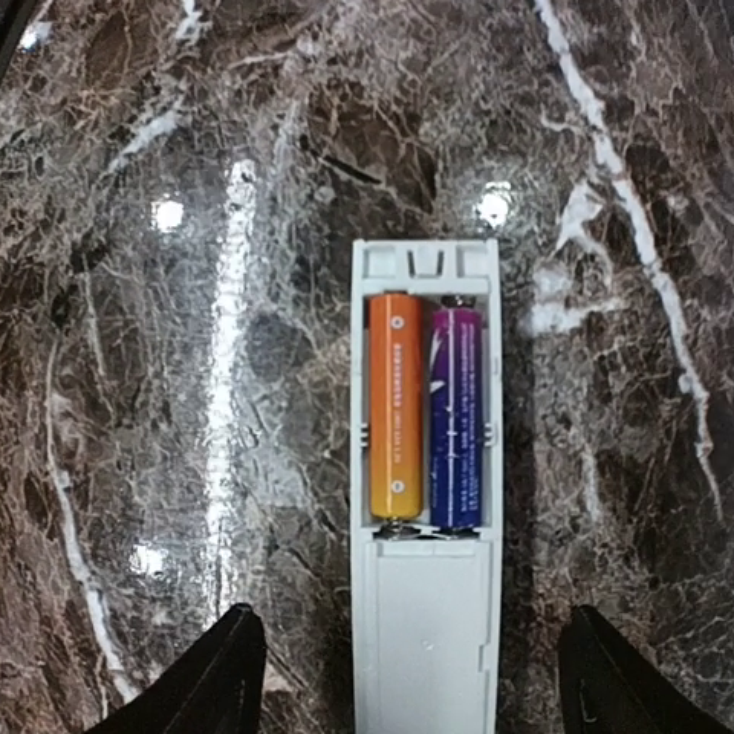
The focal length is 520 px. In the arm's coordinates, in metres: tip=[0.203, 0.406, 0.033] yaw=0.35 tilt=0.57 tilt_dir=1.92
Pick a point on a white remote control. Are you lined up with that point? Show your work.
White remote control: pixel (424, 598)
Where the gripper would land: (414, 634)
Error right in the image: about 0.002 m
Error up in the image: about 0.008 m
Image right, in the arm's axes = (cos(yaw), sin(yaw)) = (cos(0.35), sin(0.35)) = (0.939, 0.343)
Image up, in the arm's axes = (-sin(yaw), cos(yaw)) = (-0.343, 0.939)
Move = error right * image right + error up * image up = 0.002 * (0.939, 0.343) + 0.008 * (-0.343, 0.939) = (-0.001, 0.008) m
Target = tip + move = (0.203, 0.406) + (-0.001, 0.008) = (0.202, 0.414) m
Length of the move = sqrt((-0.001)^2 + 0.008^2) = 0.008 m
Lined up (within 0.02 m)? 0.008 < 0.02, so yes
